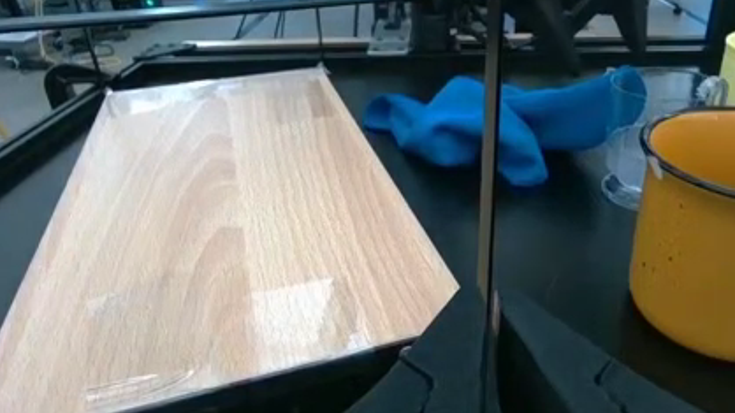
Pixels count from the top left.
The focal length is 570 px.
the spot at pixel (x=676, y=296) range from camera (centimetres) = 26.3
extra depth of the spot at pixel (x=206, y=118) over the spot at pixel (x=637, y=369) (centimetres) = 23.4
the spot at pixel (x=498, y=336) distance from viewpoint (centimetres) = 9.2
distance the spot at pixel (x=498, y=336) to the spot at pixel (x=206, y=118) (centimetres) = 44.8
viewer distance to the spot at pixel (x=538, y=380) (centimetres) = 7.2
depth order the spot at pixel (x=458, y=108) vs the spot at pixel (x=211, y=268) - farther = spot at pixel (x=458, y=108)
